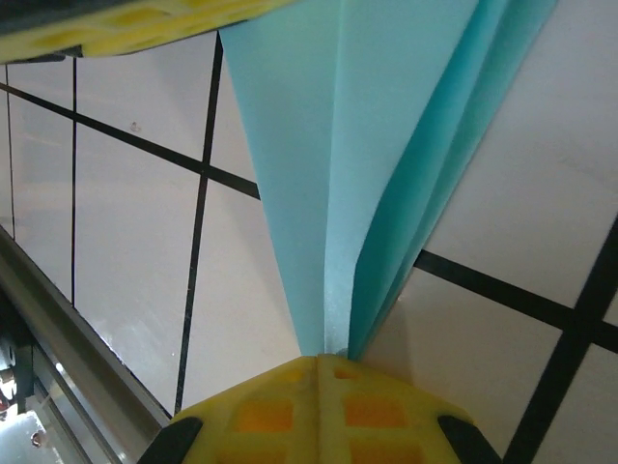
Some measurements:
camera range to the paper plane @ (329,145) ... 3.4 inches.
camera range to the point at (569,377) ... 2.5 inches.
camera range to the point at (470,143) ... 2.6 inches.
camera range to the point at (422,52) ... 2.6 inches.
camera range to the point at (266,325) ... 4.2 inches.
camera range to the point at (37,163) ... 8.4 inches.
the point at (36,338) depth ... 10.0 inches.
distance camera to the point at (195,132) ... 4.6 inches.
